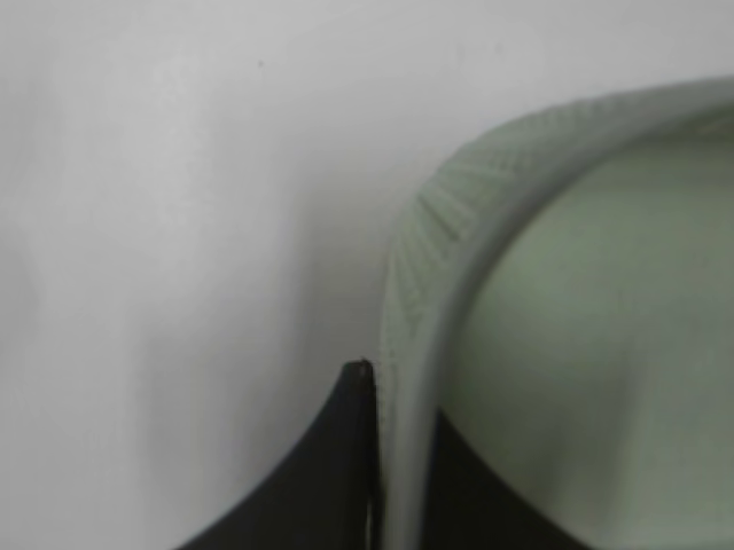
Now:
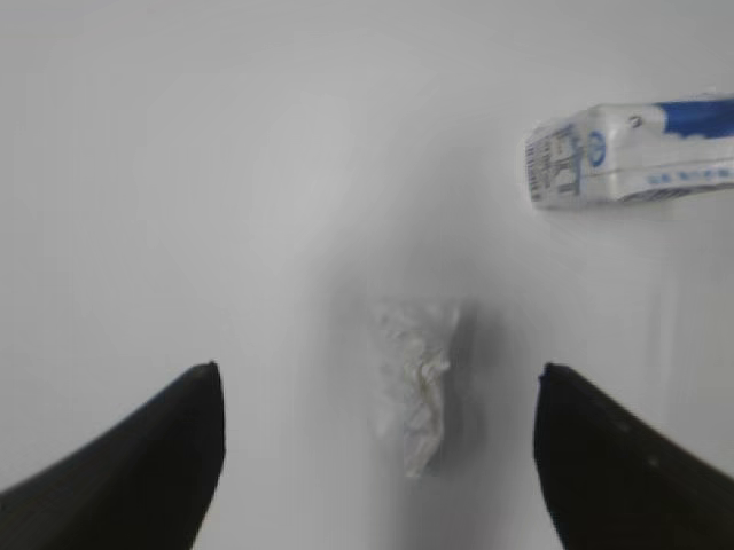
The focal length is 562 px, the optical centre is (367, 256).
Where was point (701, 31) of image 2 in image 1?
out of view
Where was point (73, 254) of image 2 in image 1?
out of view
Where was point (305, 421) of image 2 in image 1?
out of view
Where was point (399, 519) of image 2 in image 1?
out of view
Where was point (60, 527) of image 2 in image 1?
on the gripper
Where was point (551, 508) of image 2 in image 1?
on the gripper
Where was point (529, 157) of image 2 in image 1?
out of view
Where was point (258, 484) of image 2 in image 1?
out of view
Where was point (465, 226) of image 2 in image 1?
out of view
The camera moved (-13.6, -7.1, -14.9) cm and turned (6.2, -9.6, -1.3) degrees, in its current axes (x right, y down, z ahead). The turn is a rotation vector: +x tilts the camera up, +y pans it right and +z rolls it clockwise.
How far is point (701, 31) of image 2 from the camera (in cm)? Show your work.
In image 1: out of view, so can't triangulate
Estimated depth ≈ 32.0 cm
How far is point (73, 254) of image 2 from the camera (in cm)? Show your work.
In image 1: out of view, so can't triangulate
Estimated depth ≈ 32.8 cm
